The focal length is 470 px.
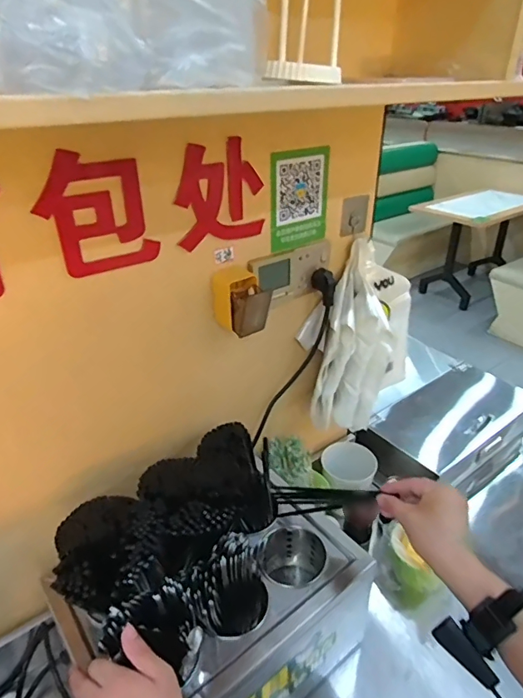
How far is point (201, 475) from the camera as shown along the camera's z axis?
678 mm

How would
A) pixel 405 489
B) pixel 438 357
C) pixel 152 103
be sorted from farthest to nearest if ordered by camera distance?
1. pixel 438 357
2. pixel 405 489
3. pixel 152 103

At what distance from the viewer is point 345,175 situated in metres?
0.790

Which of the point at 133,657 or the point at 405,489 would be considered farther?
the point at 405,489

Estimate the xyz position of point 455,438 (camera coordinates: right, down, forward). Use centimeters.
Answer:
(47.2, 21.7, 114.2)

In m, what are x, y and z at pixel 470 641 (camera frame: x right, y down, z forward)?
(0.220, 0.309, 0.496)

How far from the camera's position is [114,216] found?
56.9 cm

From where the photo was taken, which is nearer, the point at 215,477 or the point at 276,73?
the point at 276,73

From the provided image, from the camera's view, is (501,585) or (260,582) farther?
(260,582)

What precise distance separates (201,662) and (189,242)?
0.547 m

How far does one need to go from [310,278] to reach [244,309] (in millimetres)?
188

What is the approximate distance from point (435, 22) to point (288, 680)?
99.9 centimetres

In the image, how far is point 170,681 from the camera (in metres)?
0.504

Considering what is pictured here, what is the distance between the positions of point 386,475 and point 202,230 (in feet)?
2.661

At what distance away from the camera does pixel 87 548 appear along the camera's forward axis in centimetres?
56.7

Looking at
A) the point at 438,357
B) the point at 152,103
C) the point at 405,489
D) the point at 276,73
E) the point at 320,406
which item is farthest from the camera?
the point at 438,357

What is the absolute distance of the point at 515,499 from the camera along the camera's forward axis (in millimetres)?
1064

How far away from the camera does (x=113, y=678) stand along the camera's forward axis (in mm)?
502

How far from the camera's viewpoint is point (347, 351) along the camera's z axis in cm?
84.2

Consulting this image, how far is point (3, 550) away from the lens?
0.683m

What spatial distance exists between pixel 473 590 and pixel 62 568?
0.460 m

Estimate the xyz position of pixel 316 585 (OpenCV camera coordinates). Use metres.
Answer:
(0.079, 0.344, 0.683)

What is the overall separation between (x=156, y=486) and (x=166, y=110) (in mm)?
479
